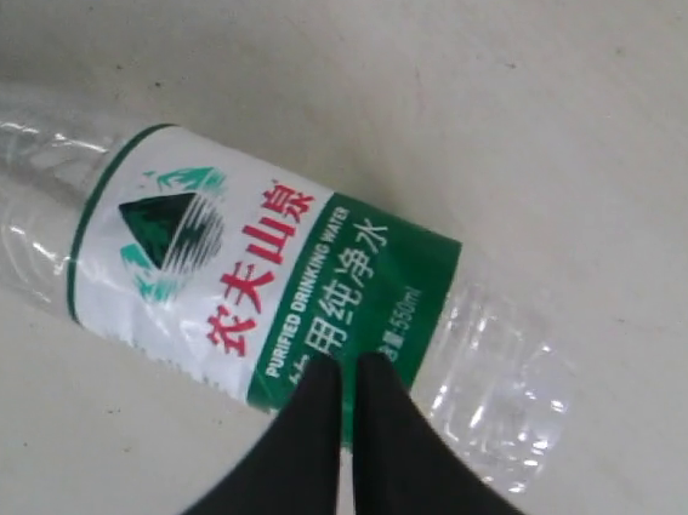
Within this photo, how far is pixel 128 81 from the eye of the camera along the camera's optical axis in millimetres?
202

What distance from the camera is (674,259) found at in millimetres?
188

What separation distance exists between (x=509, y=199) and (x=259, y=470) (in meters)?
0.139

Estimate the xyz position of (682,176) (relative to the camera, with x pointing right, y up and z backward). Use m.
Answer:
(0.104, 0.025, -0.183)

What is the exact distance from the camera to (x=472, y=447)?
209mm

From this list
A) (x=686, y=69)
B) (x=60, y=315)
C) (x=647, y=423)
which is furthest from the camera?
(x=60, y=315)

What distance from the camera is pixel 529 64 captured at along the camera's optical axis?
183 mm

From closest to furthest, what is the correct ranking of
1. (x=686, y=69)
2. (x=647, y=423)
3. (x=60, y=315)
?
(x=686, y=69) < (x=647, y=423) < (x=60, y=315)

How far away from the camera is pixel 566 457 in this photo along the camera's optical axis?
0.673 ft

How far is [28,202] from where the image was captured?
0.698ft

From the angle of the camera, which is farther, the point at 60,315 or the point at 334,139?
the point at 60,315

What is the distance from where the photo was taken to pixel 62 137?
0.206 meters

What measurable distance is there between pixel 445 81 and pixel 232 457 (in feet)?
0.502

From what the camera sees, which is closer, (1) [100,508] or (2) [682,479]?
(2) [682,479]

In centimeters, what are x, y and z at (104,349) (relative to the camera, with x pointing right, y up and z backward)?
(-8.7, -3.4, -22.2)

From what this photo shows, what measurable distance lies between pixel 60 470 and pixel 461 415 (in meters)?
0.154

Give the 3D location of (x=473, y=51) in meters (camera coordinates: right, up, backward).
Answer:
(0.040, 0.064, -0.184)

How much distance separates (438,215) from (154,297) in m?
0.093

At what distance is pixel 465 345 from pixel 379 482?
13.3 cm

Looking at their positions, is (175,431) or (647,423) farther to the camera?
(175,431)

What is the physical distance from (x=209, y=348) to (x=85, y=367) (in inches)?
3.81

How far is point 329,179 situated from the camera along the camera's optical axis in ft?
0.652

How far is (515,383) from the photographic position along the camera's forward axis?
20.3cm
